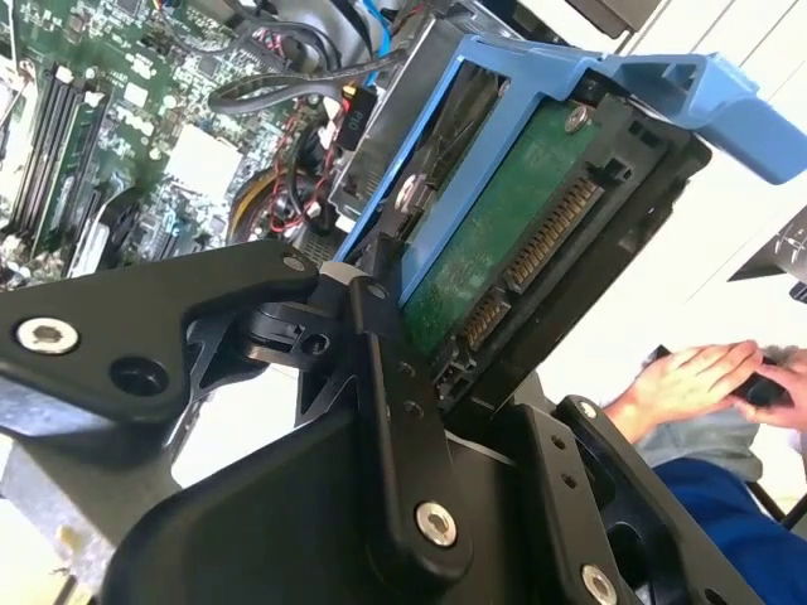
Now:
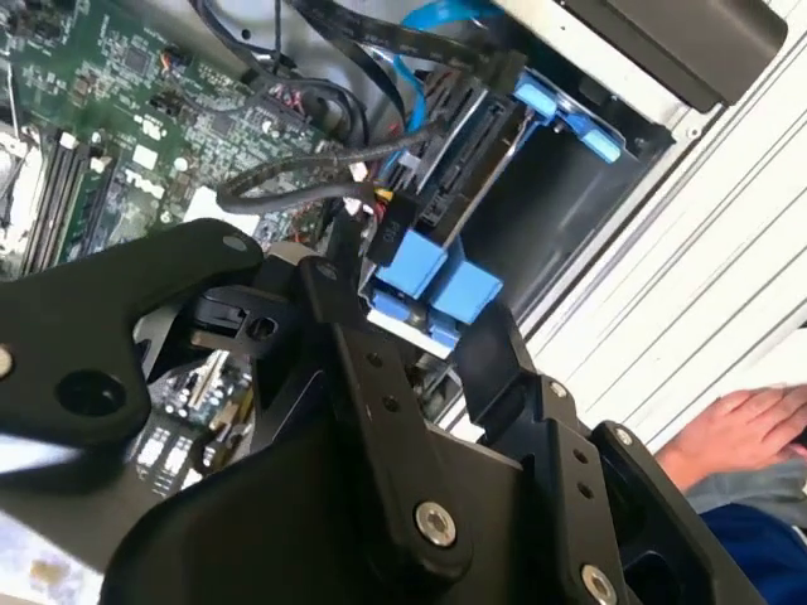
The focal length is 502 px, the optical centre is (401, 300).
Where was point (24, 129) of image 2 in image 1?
[21, 63]
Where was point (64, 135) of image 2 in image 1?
[60, 69]
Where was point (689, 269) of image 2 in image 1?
hidden
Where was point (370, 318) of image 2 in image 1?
[337, 224]
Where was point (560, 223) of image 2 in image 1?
hidden
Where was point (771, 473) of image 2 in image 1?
[722, 430]
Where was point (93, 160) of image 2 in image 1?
[87, 94]
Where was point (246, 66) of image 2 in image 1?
[232, 11]
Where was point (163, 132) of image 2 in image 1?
[153, 72]
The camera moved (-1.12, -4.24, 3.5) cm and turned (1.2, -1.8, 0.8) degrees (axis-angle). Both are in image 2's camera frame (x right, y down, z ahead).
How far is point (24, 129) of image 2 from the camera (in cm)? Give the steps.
Same point in image 1: (21, 63)
Lens distortion: small
Corrected for the turn = (21, 63) rotated by (-1.2, 1.8, -0.8) degrees = (46, 86)
Disparity in y = 86 - 129 = -43 px
Pixels from centre = 86 - 300 = -214 px
Depth = (focal length × move down - pixels from centre × move ahead) / disparity = (502 × (-4.24) - (-214) × 3.5) / (-43) = (-2128.48 - (-749)) / (-43) = -1379.48 / (-43) = 32.1 cm
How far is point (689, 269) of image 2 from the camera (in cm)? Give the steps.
Same point in image 1: hidden, so can't triangulate
Depth by eye ≈ 38.7 cm
